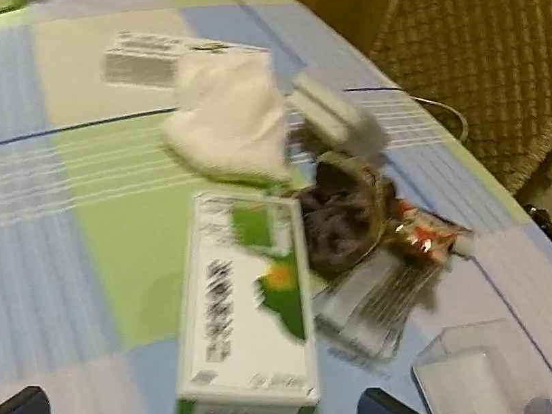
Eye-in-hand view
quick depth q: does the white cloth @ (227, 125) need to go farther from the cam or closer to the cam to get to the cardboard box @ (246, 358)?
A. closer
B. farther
A
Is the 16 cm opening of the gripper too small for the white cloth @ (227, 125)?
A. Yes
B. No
B
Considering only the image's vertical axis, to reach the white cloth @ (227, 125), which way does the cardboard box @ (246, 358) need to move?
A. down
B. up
B
